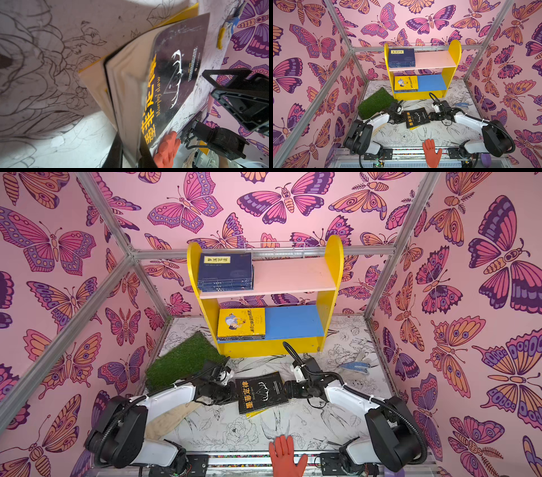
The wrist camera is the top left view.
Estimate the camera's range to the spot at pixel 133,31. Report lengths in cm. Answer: 11 centimeters
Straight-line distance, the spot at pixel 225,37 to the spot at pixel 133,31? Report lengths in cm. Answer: 46 centimeters
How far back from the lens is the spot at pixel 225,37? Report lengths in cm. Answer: 36 centimeters
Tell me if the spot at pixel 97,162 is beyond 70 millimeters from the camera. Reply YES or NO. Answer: YES
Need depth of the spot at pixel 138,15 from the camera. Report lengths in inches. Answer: 4 inches
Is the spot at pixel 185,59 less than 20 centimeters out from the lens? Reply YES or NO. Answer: YES
